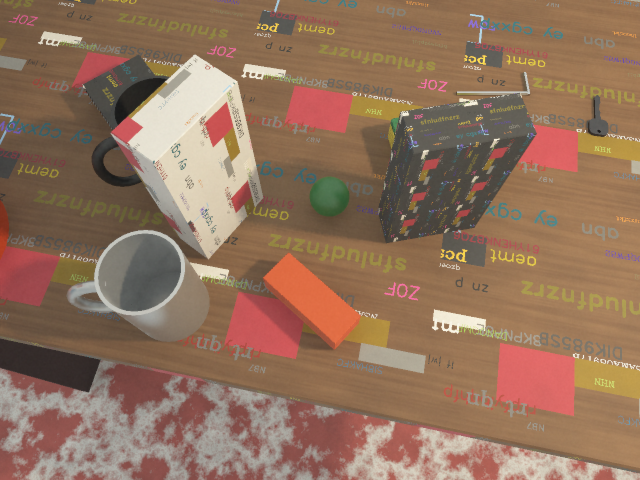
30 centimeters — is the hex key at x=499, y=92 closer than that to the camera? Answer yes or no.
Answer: No
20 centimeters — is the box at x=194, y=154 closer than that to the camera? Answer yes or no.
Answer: No
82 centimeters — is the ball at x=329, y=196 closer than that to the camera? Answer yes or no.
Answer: Yes
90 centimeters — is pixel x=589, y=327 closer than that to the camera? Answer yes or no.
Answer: Yes
